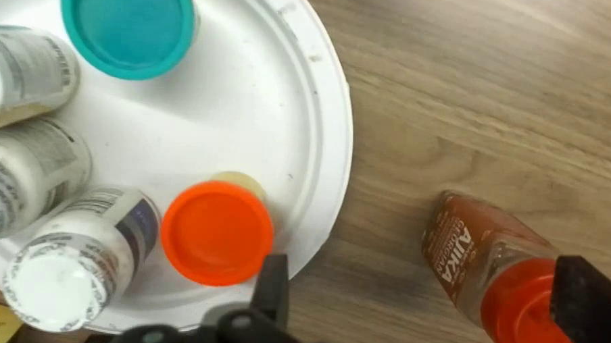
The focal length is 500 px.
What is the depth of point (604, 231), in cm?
30.6
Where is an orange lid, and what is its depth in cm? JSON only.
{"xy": [216, 225], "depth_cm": 22.8}
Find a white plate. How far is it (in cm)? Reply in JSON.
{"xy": [243, 112], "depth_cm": 26.4}
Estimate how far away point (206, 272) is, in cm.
23.3
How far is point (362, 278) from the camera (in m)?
0.30
